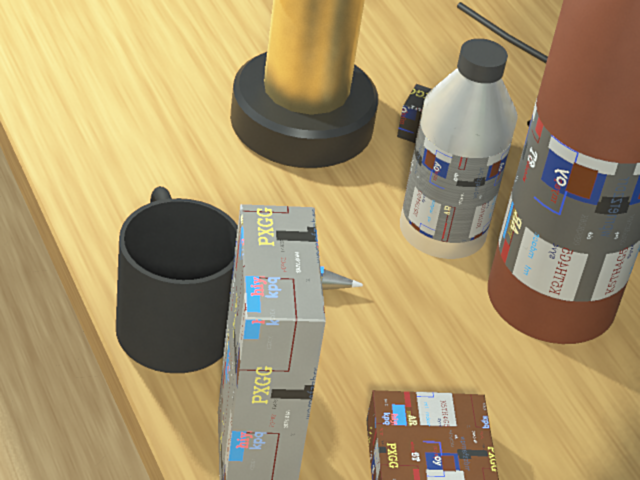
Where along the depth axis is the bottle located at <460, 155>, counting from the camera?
38.9 inches.

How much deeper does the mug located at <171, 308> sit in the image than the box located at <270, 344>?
5.5 inches.

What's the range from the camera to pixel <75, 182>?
41.8 inches.

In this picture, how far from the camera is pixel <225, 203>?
41.9 inches.

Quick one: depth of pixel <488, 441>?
35.4 inches.

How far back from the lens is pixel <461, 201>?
40.0 inches.

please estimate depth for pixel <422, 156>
39.8 inches.

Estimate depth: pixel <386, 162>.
44.0 inches.

